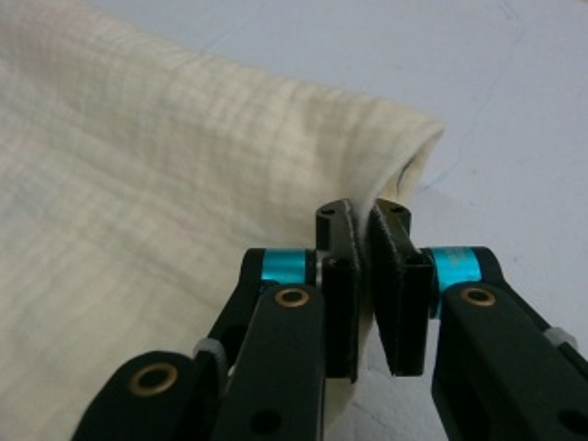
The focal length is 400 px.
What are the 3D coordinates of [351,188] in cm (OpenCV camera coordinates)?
(1.7, -0.9, 11.4)

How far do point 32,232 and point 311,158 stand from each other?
89 millimetres

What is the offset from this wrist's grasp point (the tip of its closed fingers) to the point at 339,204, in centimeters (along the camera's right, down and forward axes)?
(-0.4, -1.0, -1.3)

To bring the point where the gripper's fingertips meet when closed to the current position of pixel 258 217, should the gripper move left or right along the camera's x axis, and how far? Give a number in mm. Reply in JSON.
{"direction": "left", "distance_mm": 26}

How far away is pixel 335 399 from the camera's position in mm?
108

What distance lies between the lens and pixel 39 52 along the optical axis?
0.170 meters

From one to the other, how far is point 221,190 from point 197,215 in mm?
11

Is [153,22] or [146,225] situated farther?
[153,22]

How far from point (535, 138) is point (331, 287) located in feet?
0.451

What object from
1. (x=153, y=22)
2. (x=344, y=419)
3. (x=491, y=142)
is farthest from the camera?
(x=153, y=22)

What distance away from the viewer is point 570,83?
7.20 inches

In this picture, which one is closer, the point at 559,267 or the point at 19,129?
the point at 559,267

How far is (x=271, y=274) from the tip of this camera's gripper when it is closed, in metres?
0.036

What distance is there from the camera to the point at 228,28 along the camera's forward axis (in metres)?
0.211

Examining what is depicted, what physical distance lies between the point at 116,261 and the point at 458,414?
0.093m

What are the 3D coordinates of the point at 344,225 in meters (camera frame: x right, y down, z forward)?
(0.012, 0.001, 0.090)

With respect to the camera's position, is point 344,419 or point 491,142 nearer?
point 344,419

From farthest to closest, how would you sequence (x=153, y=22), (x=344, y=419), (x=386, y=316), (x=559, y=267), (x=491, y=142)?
(x=153, y=22) > (x=491, y=142) > (x=559, y=267) > (x=344, y=419) > (x=386, y=316)

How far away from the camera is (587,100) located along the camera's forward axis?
6.94 inches

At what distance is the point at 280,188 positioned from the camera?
11.9 cm

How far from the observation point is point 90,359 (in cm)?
11.5

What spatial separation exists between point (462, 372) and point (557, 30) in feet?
0.742

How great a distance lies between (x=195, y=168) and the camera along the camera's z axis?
127 millimetres

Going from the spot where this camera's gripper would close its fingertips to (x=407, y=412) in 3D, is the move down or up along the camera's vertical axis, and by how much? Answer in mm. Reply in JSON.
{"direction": "down", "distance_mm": 46}

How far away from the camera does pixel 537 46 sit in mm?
199

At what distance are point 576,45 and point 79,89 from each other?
239 mm

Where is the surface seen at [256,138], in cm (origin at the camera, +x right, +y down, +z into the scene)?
(-1.1, -2.5, 12.4)
